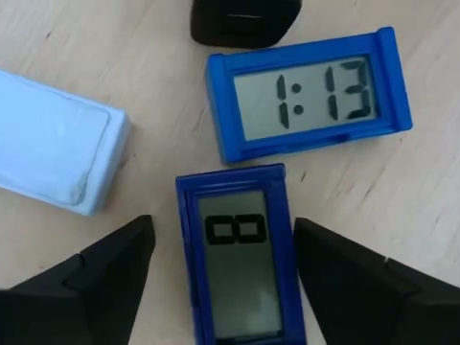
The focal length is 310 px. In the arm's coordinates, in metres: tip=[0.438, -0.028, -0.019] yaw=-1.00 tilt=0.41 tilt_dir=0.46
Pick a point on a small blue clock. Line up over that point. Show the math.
Small blue clock: at (241, 254)
Where the gripper would land: (220, 229)
Gap right in the picture ≈ 0.004 m
Gap up in the picture ≈ -0.005 m
Picture right, in the arm's axes = (cos(yaw), sin(yaw)) = (cos(-1.00), sin(-1.00)) = (0.540, -0.841)
Picture up, in the arm's axes = (-sin(yaw), cos(yaw)) = (0.841, 0.540)
Move = gap right * picture right + gap up * picture up = 0.004 * (0.540, -0.841) + (-0.005) * (0.841, 0.540) = (-0.002, -0.006) m
Goal = tip + move = (0.438, -0.028) + (-0.002, -0.006) = (0.436, -0.034) m
Length of the move = sqrt((-0.002)^2 + (-0.006)^2) = 0.006 m
Lined up before moving (within 0.02 m)? 0.006 < 0.02, so yes
